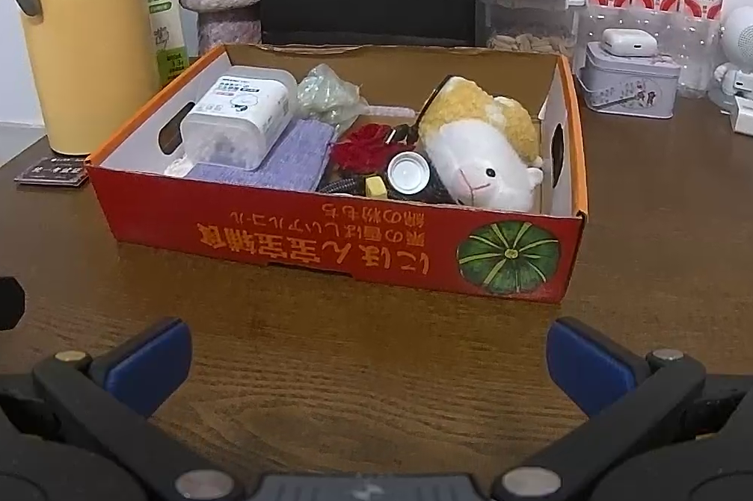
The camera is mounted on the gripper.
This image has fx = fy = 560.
Looking at the image, the bottle cap at (407, 173) is positioned relative to the green pumpkin at (507, 257) in this vertical direction: up.
camera-frame move from the orange cardboard box at (407, 244) to the green pumpkin at (507, 257): 5.6 cm right, 0.7 cm down and 1.1 cm back
